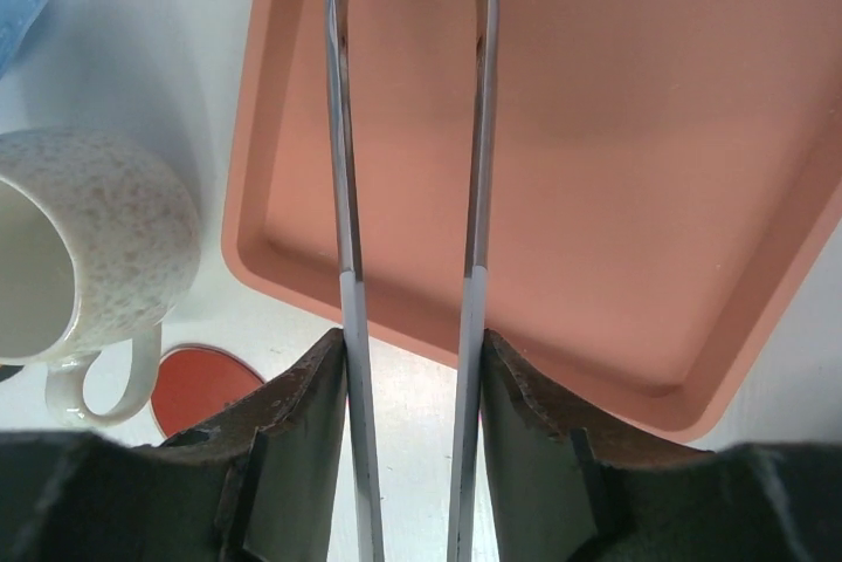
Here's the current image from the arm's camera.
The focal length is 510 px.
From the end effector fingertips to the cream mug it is 188 mm.
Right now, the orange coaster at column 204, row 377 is 184 mm from the gripper tips.
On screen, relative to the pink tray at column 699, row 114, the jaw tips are lower.
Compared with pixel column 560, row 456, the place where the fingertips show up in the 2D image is higher.
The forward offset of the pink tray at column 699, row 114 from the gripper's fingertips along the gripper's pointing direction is 94 mm.
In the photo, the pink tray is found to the right of the gripper.
